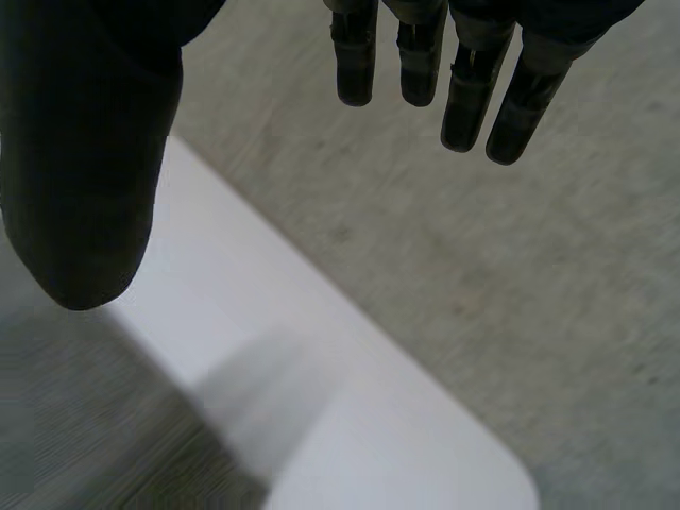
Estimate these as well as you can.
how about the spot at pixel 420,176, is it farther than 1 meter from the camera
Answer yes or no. no
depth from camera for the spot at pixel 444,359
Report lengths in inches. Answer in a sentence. In this image, the depth of the spot at pixel 444,359 is roughly 24.4 inches.
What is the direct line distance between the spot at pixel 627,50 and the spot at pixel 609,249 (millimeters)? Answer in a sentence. The actual distance between the spot at pixel 627,50 and the spot at pixel 609,249 is close to 233 millimeters.
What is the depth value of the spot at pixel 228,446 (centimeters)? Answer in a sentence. Along the camera's viewing axis, the spot at pixel 228,446 is 37.3 centimeters out.
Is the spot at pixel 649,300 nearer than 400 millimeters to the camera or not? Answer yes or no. no
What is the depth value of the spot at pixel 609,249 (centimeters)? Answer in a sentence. The camera is separated from the spot at pixel 609,249 by 52.0 centimeters.
